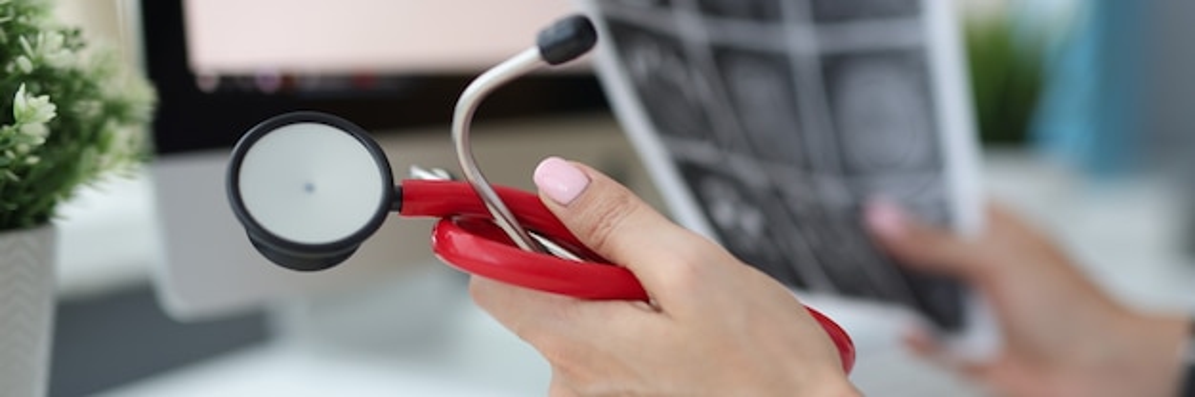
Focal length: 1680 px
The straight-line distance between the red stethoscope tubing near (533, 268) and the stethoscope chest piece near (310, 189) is 65 millimeters.
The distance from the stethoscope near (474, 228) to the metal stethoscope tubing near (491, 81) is 44 millimeters.
